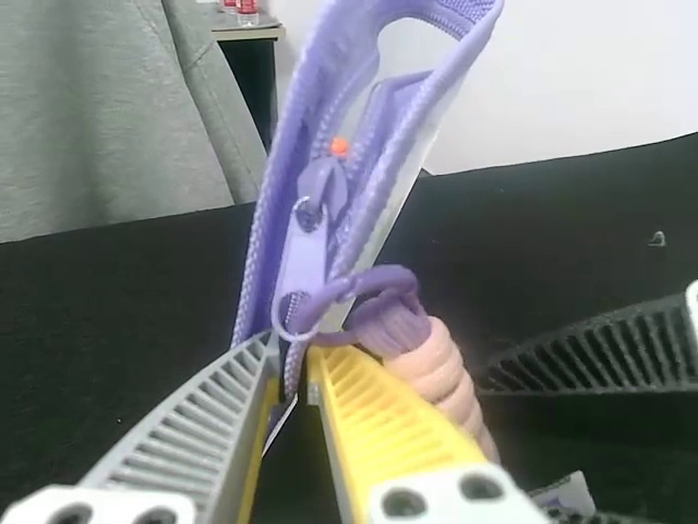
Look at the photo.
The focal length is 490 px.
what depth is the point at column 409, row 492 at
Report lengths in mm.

71

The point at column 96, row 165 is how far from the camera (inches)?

17.8

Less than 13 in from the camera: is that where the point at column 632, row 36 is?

No.

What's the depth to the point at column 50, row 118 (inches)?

16.4

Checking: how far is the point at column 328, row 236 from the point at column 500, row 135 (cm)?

108.5

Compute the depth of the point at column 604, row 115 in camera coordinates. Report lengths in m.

0.870

